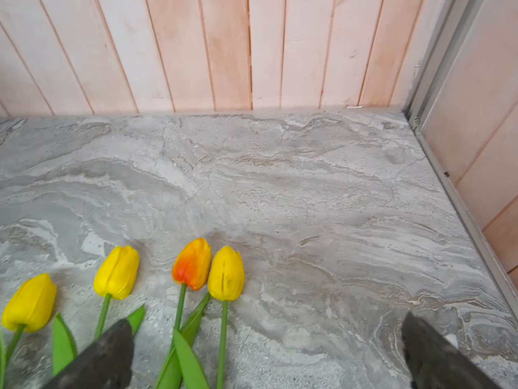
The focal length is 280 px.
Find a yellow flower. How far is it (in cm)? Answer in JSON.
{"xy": [29, 308], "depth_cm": 24.1}
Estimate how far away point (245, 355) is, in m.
0.240
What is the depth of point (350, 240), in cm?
30.9
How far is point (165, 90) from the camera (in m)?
0.451
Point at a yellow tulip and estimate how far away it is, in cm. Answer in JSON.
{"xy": [225, 282], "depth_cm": 25.0}
